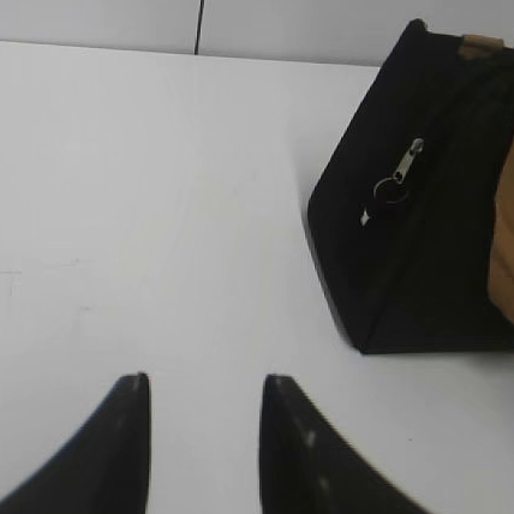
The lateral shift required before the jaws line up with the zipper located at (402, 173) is 12 centimeters to the right.
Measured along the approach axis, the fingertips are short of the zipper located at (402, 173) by 25 centimeters.
